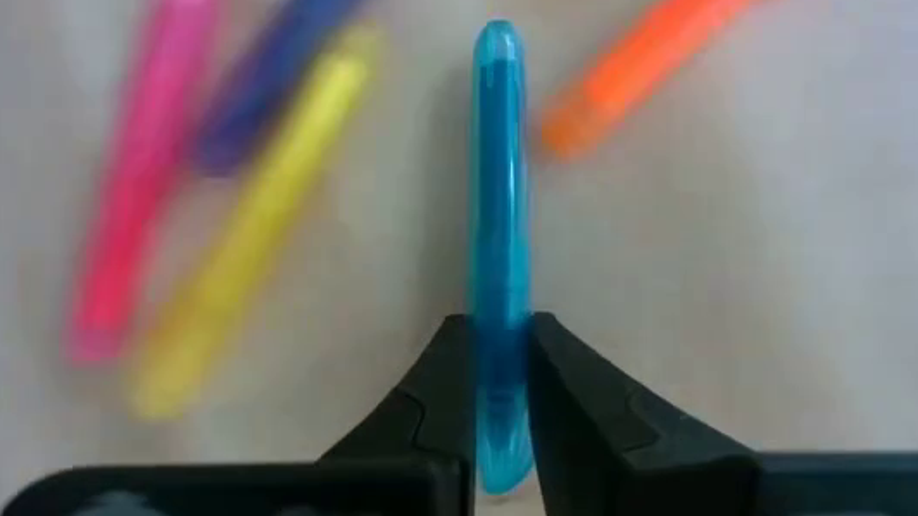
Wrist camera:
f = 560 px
<question>If you measured the light blue marker with a tape, what would you get along its longest side? Reply in plain English.</question>
<answer>I'd guess 8.8 cm.</answer>
<question>Any idea how wide the light blue marker is? Reply in plain English.</question>
<answer>1.1 cm, roughly.</answer>
<question>Give me the depth of the light blue marker. Reply in plain English.</question>
<answer>Around 10.1 cm.</answer>
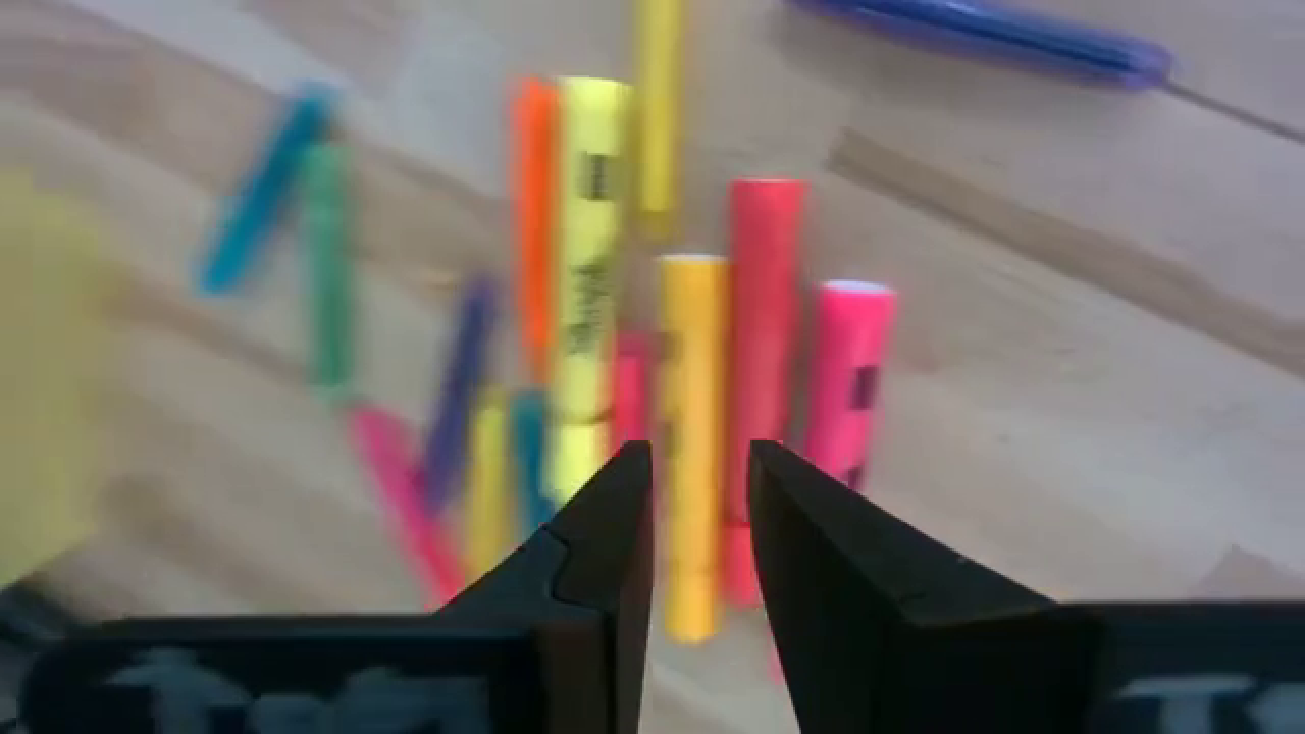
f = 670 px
<question>Any idea how wide one of the markers is? Reply in plain English.</question>
<answer>1.6 cm, roughly.</answer>
<question>Give me the depth of the markers. Reply in plain English.</question>
<answer>Around 18.4 cm.</answer>
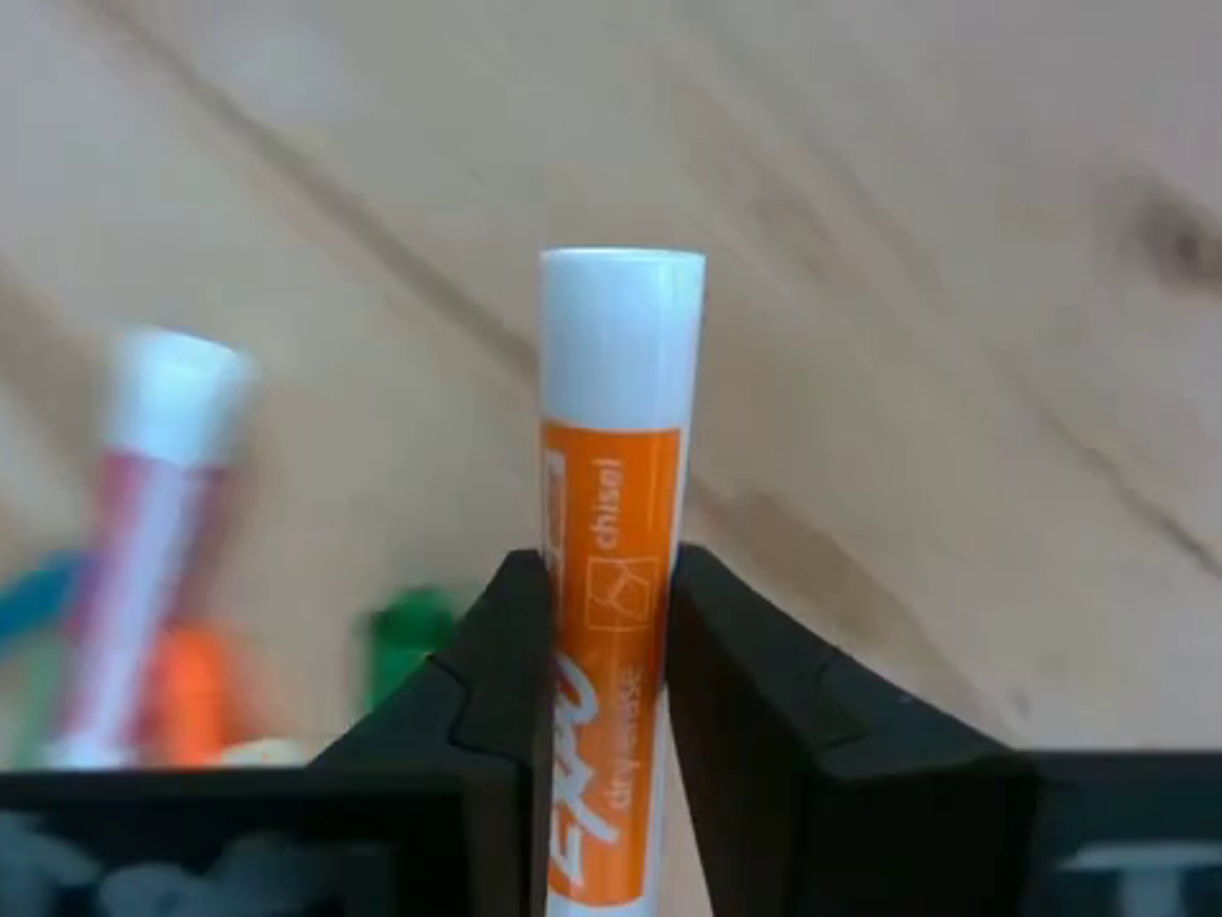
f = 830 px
<question>Any idea how wide the white cap is? Reply in plain English.</question>
<answer>1.8 cm, roughly.</answer>
<question>Give me the depth of the white cap. Reply in plain English.</question>
<answer>Around 8.8 cm.</answer>
